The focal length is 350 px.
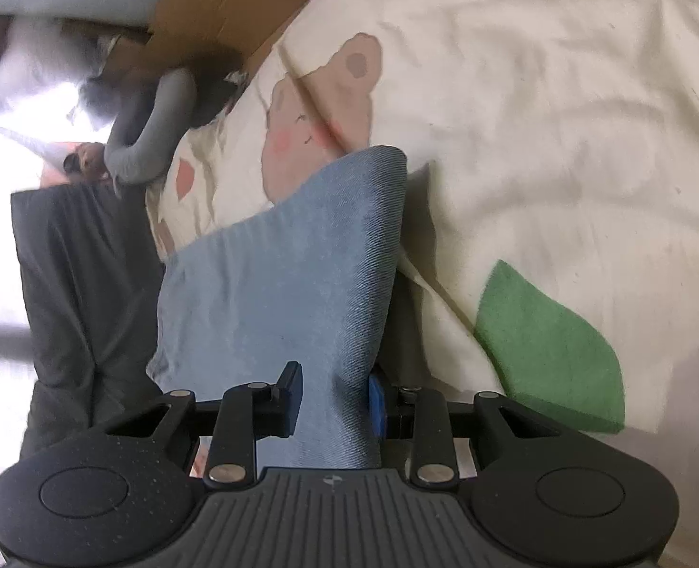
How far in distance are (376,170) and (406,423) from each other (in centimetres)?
9.5

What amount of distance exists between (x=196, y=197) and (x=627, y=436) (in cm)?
57.9

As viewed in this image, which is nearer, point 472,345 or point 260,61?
point 472,345

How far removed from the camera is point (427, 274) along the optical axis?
0.518ft

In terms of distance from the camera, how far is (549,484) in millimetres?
51

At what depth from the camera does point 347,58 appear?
0.241 metres

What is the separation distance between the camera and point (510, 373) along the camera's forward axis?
11.9 centimetres

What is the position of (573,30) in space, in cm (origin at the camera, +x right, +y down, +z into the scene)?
(9.4, -10.7, 9.6)

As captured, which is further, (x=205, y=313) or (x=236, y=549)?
(x=205, y=313)

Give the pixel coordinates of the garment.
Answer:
(290, 288)

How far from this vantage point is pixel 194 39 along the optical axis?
1.595ft

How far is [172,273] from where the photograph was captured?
47.4cm

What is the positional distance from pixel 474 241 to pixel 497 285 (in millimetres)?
23

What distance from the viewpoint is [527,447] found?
6.3 cm

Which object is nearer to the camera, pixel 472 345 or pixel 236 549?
pixel 236 549

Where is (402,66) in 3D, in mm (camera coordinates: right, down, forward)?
(33, -133, 185)

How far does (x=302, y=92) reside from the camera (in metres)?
0.289

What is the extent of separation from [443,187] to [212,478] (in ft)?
0.484
